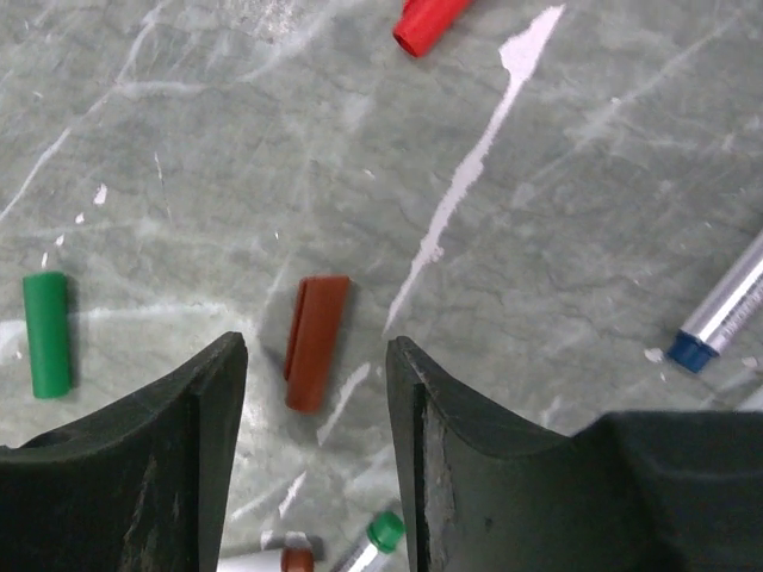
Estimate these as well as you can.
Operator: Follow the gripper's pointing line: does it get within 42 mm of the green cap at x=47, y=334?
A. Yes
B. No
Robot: B
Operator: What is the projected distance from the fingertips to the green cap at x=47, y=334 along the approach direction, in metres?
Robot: 0.012 m
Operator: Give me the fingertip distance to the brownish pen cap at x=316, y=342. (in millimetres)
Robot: 4 mm
